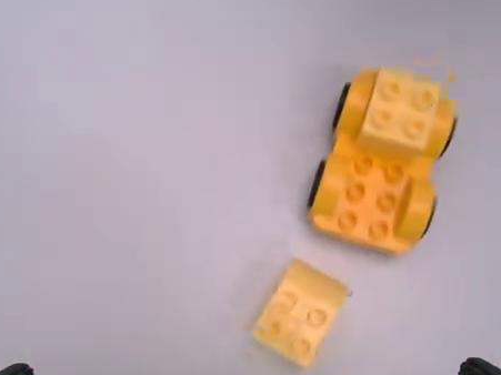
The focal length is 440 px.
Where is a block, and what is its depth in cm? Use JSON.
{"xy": [296, 321], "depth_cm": 20.6}
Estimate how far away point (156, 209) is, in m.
0.242
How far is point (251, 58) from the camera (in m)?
0.260
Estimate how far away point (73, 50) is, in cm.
26.6
